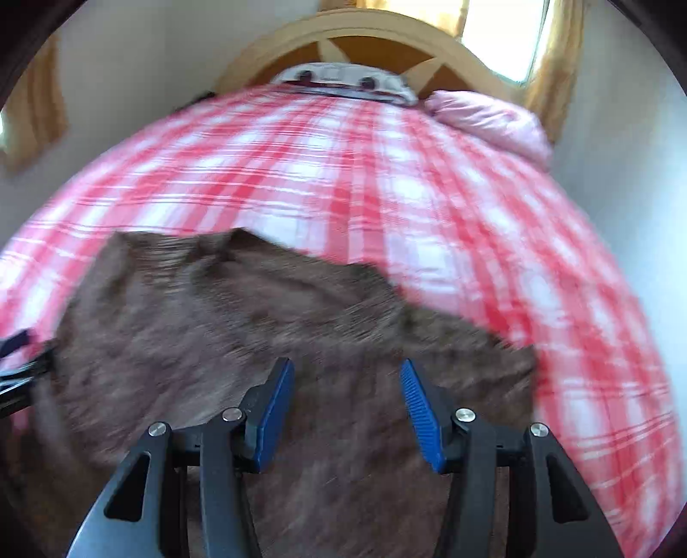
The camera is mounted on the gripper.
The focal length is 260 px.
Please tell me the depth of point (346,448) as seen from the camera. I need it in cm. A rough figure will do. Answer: Around 14 centimeters.
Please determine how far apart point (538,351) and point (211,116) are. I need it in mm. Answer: Around 933 millimeters.
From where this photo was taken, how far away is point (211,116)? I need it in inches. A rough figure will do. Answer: Around 23 inches.
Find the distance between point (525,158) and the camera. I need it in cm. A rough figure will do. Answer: Around 78 centimeters.
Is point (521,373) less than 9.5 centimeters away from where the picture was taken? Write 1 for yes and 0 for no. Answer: 0
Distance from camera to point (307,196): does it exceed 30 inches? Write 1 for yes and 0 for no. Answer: 0
